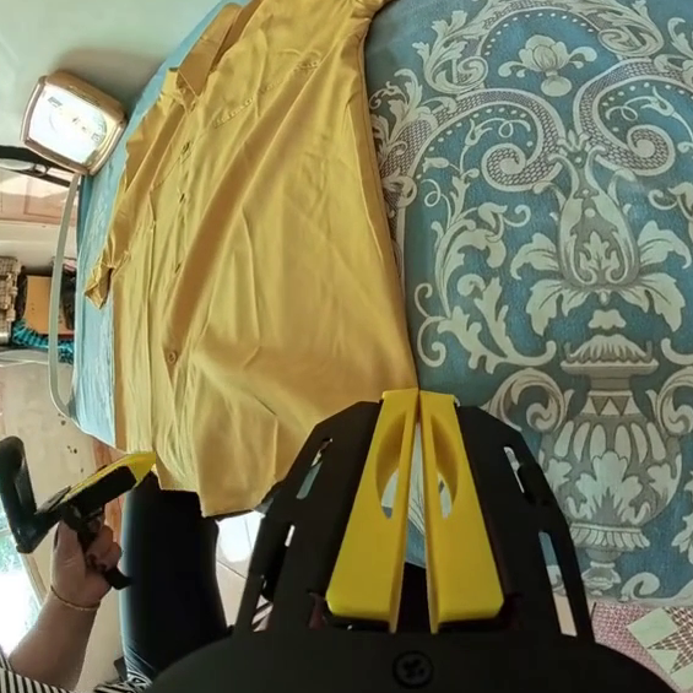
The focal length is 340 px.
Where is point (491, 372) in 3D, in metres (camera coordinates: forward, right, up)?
(0.160, 0.071, -0.011)

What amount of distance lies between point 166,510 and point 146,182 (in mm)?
529

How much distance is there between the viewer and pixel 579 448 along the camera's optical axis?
0.127 metres

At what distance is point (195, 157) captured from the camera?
417 millimetres

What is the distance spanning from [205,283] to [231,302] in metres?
0.065

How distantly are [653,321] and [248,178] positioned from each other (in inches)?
13.58

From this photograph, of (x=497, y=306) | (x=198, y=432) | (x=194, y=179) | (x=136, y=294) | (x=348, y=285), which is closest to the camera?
(x=497, y=306)

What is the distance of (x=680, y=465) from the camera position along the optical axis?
9.5cm

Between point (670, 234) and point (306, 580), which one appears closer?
point (306, 580)

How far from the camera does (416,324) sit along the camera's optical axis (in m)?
0.191

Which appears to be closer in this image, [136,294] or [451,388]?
[451,388]

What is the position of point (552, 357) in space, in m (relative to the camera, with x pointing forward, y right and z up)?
(0.141, 0.095, -0.003)

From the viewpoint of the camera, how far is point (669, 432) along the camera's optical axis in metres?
0.101

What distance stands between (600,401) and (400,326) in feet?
0.368

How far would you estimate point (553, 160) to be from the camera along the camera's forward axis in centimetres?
14.7

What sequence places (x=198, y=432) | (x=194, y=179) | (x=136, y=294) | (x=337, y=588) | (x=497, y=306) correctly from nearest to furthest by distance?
(x=337, y=588) → (x=497, y=306) → (x=198, y=432) → (x=194, y=179) → (x=136, y=294)

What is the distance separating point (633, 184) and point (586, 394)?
0.107m

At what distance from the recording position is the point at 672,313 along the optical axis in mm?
106

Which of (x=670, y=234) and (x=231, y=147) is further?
(x=231, y=147)

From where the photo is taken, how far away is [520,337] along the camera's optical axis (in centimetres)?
15.2

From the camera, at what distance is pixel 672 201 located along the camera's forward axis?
106 millimetres

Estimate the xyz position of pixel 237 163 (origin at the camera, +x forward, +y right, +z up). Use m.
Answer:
(0.328, -0.116, 0.186)

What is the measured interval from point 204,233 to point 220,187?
5.0cm
